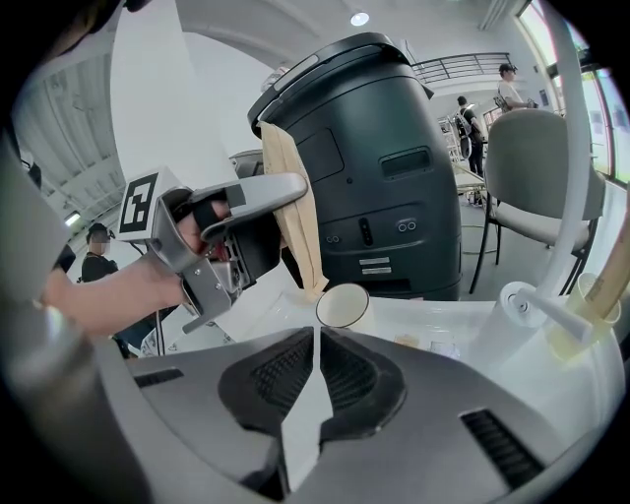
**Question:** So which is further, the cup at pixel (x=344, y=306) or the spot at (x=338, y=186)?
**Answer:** The spot at (x=338, y=186)

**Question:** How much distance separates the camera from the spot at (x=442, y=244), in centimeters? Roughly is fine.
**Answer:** Roughly 35 cm

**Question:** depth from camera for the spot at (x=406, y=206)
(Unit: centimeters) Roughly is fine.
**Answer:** Roughly 34 cm

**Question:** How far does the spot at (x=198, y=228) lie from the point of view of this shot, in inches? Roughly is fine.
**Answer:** Roughly 4 in

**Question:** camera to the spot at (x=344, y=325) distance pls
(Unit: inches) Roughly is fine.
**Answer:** Roughly 7 in

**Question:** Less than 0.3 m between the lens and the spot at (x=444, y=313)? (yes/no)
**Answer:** Yes

